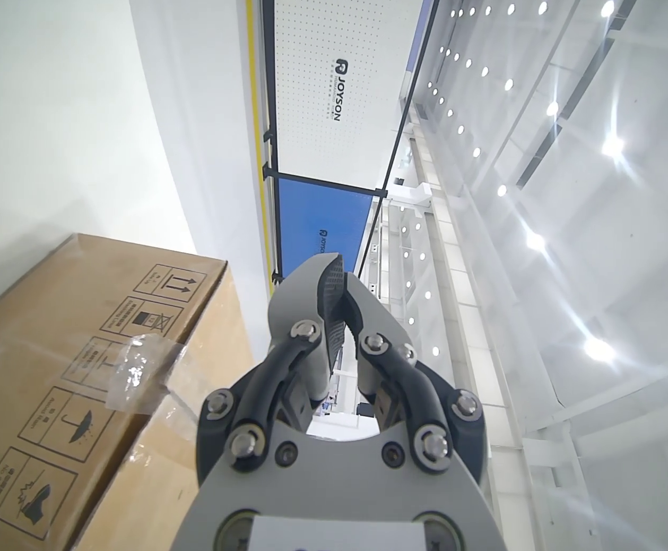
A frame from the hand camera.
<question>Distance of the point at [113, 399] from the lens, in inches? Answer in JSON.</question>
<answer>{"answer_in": 5.2}</answer>
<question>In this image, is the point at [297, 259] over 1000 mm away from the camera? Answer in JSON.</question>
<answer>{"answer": true}</answer>
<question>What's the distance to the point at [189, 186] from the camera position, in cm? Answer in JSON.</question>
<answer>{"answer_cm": 135.9}</answer>
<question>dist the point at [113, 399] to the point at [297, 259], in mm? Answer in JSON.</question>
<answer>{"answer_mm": 2970}</answer>
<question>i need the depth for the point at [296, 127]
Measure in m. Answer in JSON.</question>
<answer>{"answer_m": 2.037}</answer>
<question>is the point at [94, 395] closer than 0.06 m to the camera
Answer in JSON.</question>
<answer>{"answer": false}</answer>
